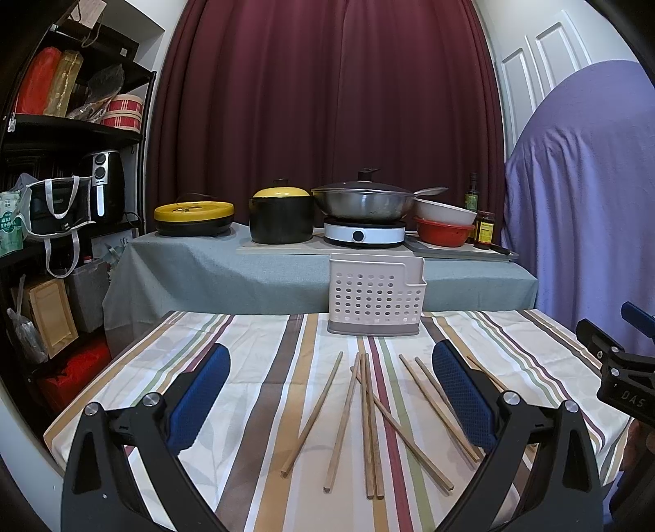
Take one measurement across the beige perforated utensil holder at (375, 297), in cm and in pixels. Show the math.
Physical size ≈ 18.4 cm
Opposite edges: (328, 293), (424, 297)
Size in the image = sqrt((424 - 328)^2 + (297 - 293)^2) = 96 px
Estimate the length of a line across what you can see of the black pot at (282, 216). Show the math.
Physical size ≈ 20.5 cm
Opposite edges: (249, 215), (314, 215)
Size in the image = 314 - 249 = 65 px
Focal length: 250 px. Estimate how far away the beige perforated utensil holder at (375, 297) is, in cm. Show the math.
Distance from the camera = focal length * physical size / size in the image = 250 * 18.4 / 96 = 47.9 cm
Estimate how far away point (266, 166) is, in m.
1.041
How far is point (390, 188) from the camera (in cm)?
64.3
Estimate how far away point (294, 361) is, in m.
0.388
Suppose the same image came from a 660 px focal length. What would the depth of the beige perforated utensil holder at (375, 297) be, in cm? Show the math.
Distance from the camera = focal length * physical size / size in the image = 660 * 18.4 / 96 = 126.5 cm
